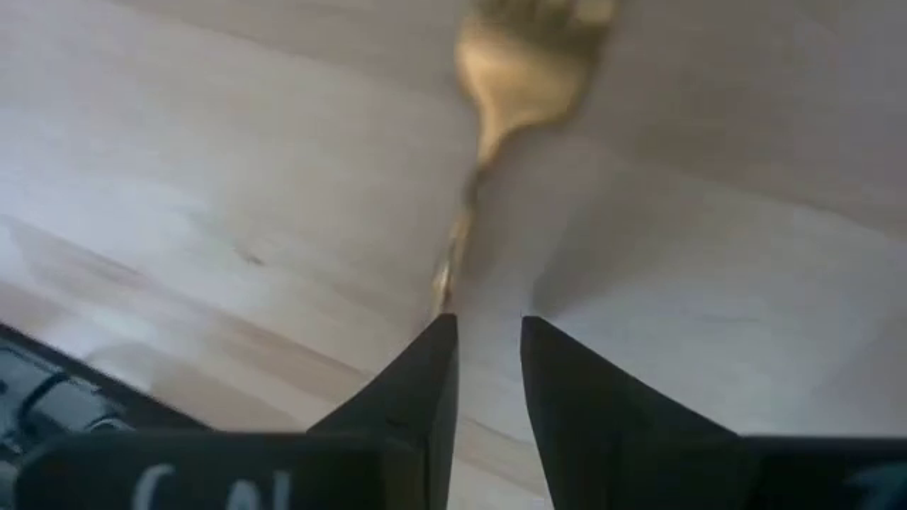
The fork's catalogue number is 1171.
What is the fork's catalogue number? The fork's catalogue number is 1171.
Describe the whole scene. A gold-coloured fork lies on a pale wooden surface, with its tines cut off by the top edge of the picture. Two dark gripper jaws reach in from the bottom, close to the end of the fork's handle. Part of a dark-edged object with something like cables in it shows in the lower left corner.
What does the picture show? A robot's or hand-held gripper's dark jaws are close to a gold fork on a light wooden surface.
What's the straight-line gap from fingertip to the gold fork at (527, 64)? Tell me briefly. The gap between the jaw tips and the gold fork at (527, 64) is about 2.3 inches.
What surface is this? It is a light-coloured wooden surface.
